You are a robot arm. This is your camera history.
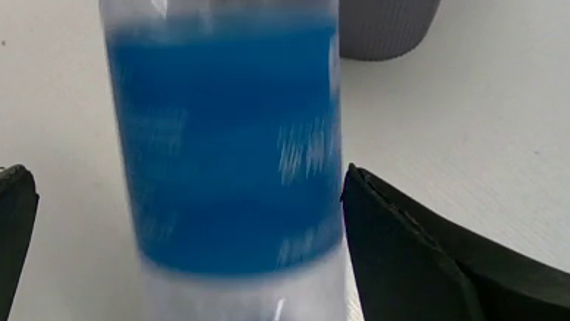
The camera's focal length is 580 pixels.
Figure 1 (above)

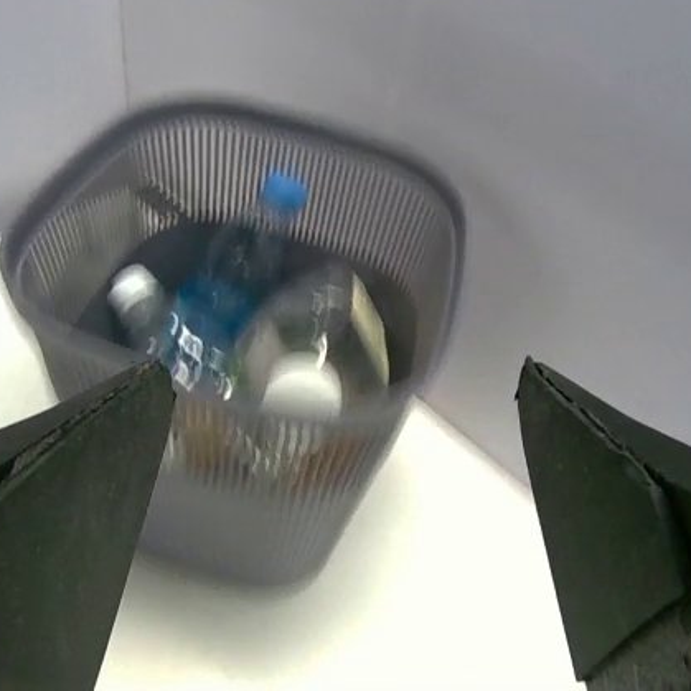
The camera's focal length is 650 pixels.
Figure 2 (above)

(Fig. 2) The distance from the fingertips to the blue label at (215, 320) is 37.4 centimeters.
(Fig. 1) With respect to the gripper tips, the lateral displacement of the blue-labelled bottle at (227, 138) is 1.0 centimeters to the right.
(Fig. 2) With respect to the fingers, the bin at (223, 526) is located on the left.
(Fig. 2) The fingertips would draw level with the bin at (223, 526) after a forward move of 6.6 centimeters.
